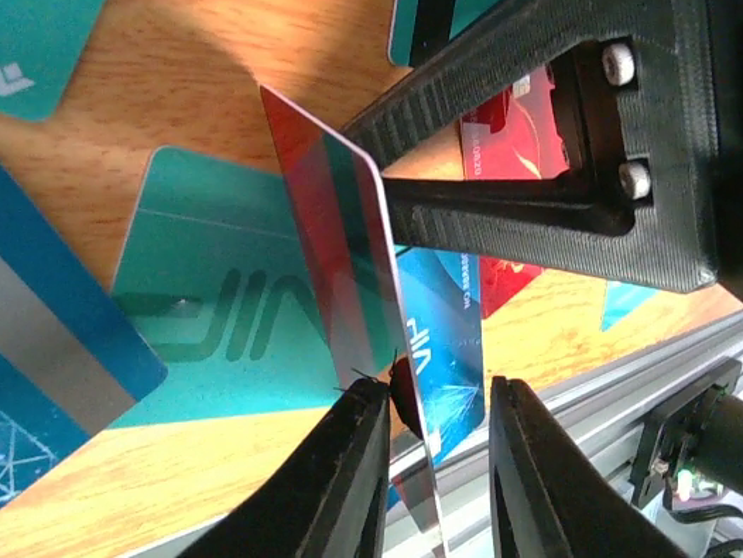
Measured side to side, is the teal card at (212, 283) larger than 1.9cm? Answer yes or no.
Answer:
yes
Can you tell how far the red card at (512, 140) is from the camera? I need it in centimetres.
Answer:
~16.6cm
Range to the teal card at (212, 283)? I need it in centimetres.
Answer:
~10.8cm
